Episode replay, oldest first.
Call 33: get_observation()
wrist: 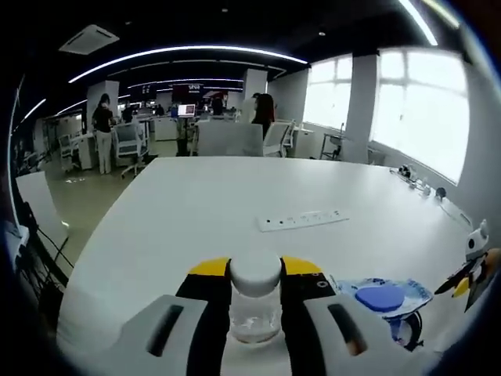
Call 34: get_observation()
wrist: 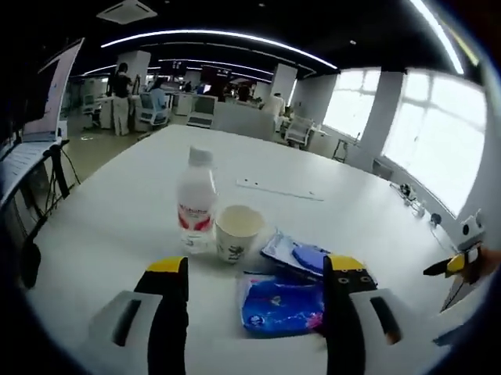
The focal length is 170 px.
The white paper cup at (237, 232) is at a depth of 0.21 m.
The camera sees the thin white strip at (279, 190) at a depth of 0.51 m.
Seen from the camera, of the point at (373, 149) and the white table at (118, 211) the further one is the point at (373, 149).
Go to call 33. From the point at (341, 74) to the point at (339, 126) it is 1.22 m.
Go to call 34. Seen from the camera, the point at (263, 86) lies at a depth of 5.28 m.
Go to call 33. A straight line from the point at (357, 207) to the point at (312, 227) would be 0.25 m long.
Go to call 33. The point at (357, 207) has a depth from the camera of 0.52 m.
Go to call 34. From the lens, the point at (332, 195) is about 0.59 m away.
